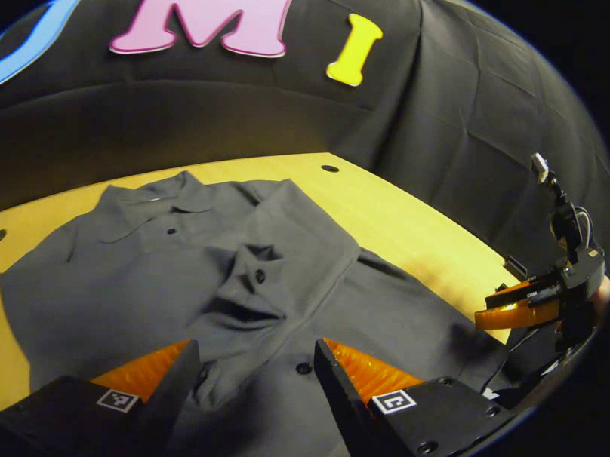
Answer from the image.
Give me the range from the camera to the spot at pixel (304, 162).
652 millimeters.
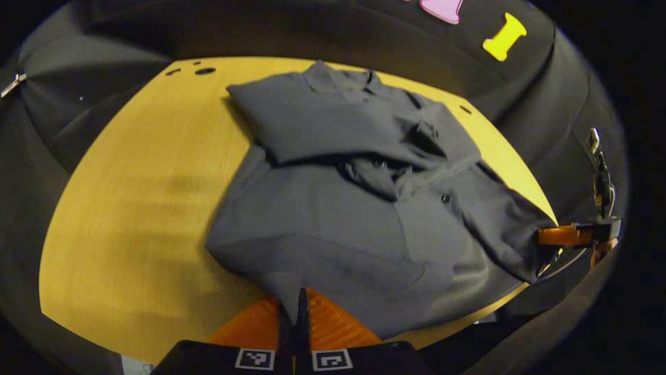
Give me the range from the camera to the spot at pixel (279, 33).
445 millimeters.
